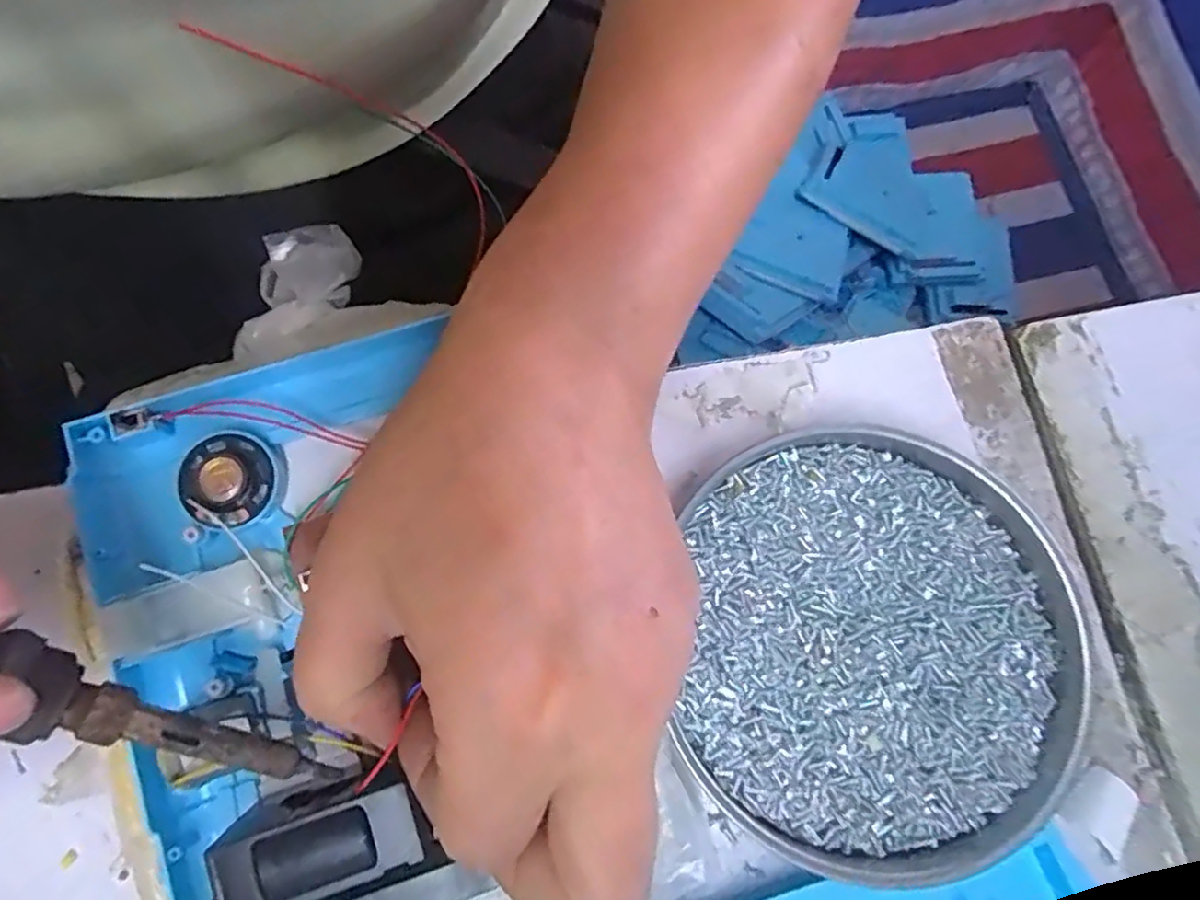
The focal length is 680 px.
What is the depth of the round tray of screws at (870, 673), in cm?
22.7
